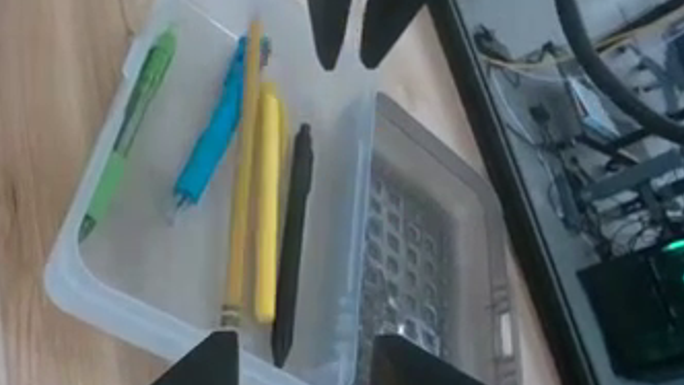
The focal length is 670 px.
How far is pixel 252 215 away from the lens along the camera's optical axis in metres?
0.32

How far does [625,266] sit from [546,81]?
3.493ft

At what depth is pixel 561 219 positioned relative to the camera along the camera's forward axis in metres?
3.07

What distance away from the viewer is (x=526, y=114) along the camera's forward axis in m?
3.31

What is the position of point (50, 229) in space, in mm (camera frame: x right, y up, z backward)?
(-113, -14, -247)

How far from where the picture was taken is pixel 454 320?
42.2cm

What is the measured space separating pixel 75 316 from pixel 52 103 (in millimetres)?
98

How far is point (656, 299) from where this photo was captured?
9.095ft

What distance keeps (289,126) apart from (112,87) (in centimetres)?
10.5

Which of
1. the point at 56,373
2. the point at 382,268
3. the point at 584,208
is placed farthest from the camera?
the point at 584,208

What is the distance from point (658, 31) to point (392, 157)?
3474 millimetres

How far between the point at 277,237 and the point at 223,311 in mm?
52

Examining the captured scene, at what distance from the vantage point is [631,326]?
2793 mm

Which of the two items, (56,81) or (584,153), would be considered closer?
(56,81)

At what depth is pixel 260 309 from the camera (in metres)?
0.29

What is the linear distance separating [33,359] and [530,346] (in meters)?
0.36

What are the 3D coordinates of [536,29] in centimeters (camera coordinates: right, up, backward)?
(97.5, 82.6, -367.8)

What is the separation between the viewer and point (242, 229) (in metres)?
0.31

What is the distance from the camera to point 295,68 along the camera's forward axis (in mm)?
394

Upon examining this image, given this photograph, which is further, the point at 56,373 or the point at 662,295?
the point at 662,295

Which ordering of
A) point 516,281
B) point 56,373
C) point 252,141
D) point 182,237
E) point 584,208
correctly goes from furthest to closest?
point 584,208 > point 516,281 > point 252,141 > point 182,237 > point 56,373

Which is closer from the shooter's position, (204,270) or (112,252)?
(112,252)

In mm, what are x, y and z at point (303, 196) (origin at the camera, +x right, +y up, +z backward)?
(-21, -2, -350)
